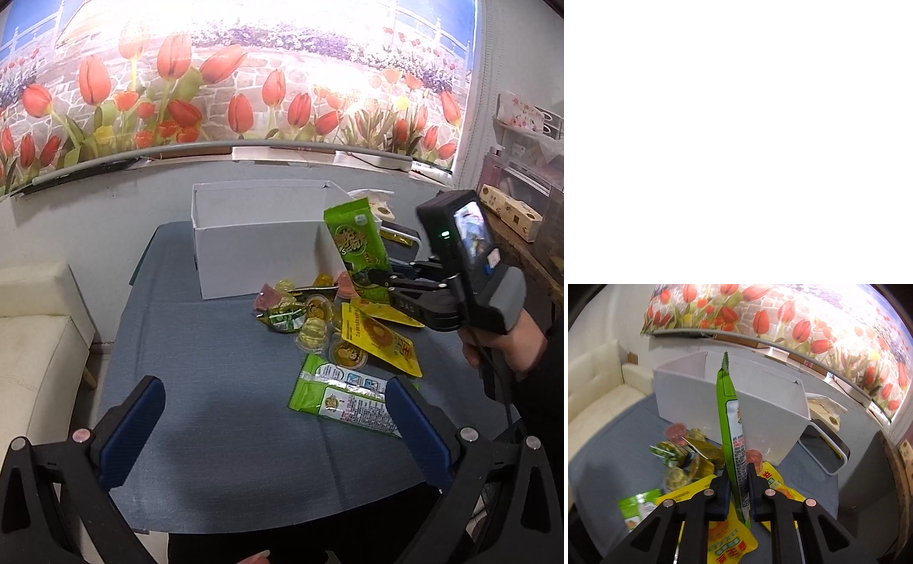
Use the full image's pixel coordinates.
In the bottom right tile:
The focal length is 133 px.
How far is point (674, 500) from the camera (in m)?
0.07
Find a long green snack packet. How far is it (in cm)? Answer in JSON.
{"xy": [733, 430], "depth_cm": 9.0}
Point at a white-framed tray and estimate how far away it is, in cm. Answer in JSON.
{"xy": [824, 454], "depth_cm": 28.4}
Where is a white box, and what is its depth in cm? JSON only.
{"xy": [688, 396], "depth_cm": 20.5}
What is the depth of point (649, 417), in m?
0.26
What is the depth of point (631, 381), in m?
0.76
